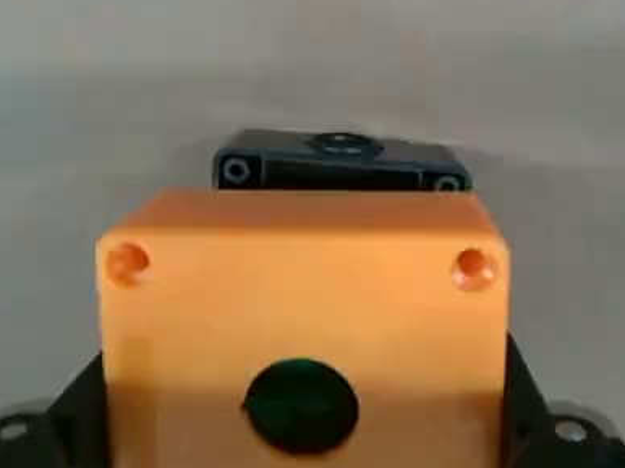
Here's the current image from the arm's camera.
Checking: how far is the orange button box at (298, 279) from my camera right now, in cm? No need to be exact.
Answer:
Maybe 11 cm.
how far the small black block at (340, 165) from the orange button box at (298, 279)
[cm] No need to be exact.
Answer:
About 6 cm.
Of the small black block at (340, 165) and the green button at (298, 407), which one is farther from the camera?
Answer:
Probably the small black block.
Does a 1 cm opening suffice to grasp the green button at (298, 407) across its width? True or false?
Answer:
False
